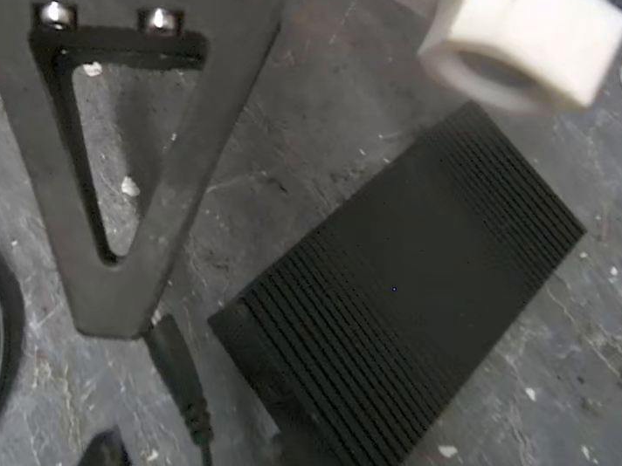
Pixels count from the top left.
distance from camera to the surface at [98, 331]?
About 0.126 metres.
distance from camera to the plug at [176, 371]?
About 0.182 metres.
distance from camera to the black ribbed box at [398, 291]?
About 0.217 metres.
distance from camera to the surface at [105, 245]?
About 0.127 metres.
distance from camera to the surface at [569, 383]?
About 0.271 metres.
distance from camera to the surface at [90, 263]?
About 0.123 metres.
